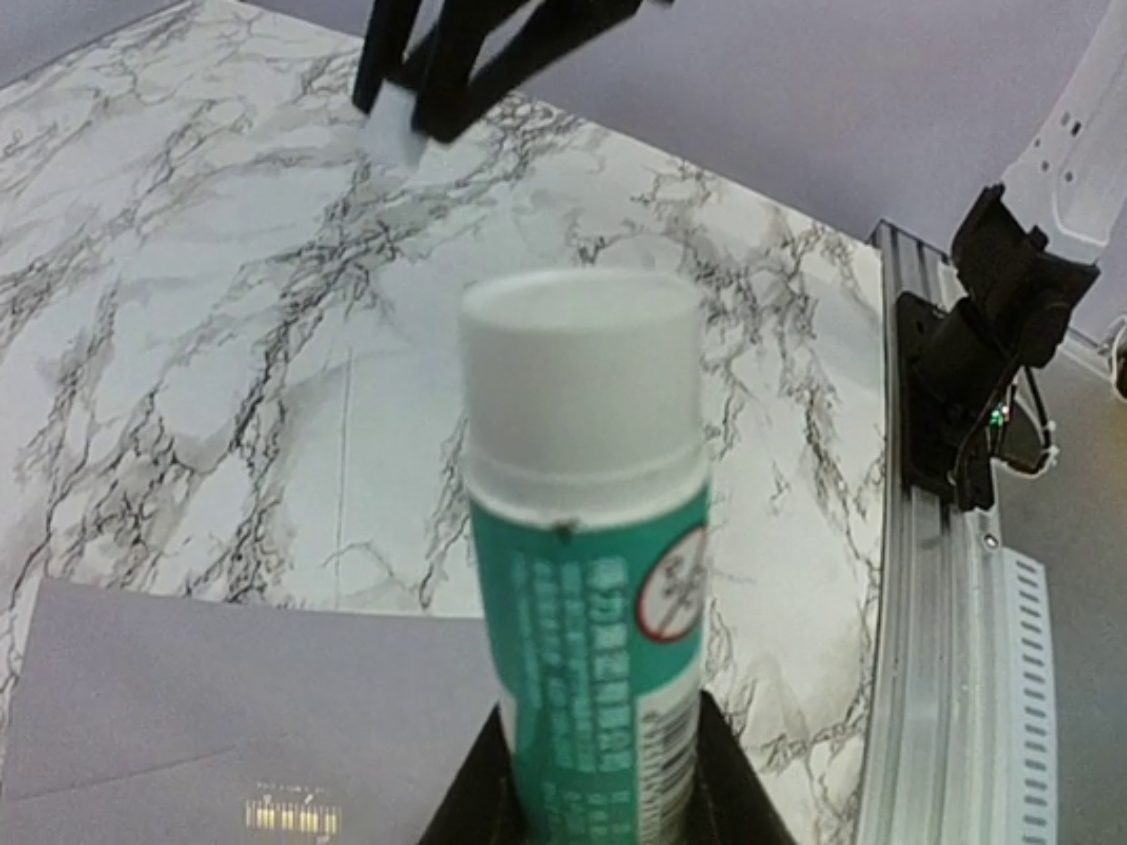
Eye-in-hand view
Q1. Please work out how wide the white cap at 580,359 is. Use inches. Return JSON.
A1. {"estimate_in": 0.6}

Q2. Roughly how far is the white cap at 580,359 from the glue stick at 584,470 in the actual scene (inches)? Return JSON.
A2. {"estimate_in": 0.3}

